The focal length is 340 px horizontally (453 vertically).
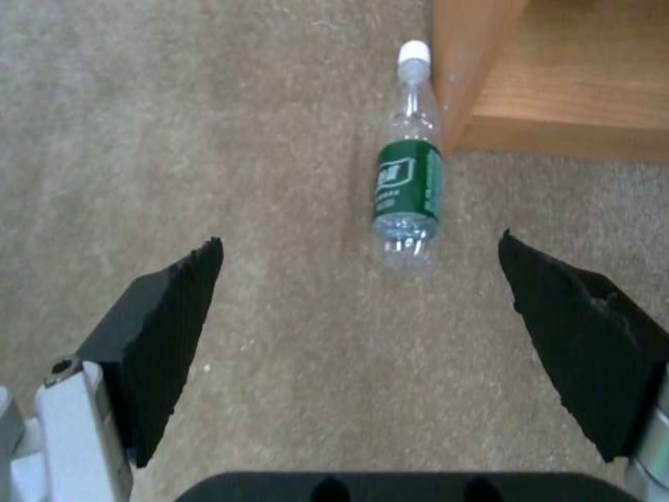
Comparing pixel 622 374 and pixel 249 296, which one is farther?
pixel 249 296

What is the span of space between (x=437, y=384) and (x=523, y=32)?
0.881ft

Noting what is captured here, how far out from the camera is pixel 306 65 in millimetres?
399

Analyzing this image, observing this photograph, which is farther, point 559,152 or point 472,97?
point 559,152

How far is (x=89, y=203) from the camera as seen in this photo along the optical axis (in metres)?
0.370

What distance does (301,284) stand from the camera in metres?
0.355

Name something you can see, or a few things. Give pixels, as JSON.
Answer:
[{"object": "clear green-labelled bottle", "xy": [408, 189]}]

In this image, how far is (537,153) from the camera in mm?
371

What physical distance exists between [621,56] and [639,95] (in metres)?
0.032

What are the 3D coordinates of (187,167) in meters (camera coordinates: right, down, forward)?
(-0.166, -0.071, 0.377)

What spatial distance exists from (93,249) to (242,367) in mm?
190

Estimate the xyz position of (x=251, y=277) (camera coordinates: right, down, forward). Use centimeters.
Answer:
(-8.8, 1.9, 35.6)

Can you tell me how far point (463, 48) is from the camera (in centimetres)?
29.3

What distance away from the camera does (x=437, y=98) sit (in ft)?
1.160

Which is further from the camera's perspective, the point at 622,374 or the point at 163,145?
the point at 163,145

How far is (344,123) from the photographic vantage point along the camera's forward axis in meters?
0.386

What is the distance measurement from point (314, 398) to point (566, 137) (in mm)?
315

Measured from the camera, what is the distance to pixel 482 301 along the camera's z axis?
0.351 metres
